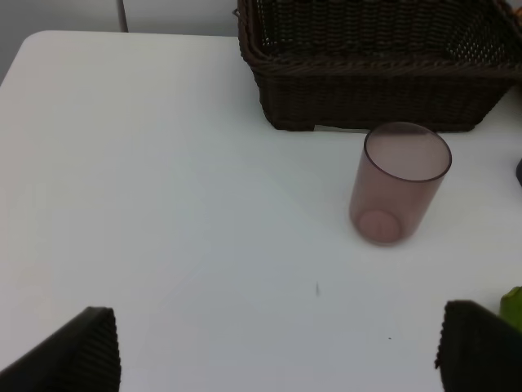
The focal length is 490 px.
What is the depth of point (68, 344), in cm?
9.9
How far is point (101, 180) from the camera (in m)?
0.48
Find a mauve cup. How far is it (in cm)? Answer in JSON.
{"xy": [404, 163], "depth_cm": 42.4}
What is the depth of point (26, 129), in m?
0.52
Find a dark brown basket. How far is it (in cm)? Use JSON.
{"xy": [364, 64], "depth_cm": 45.9}
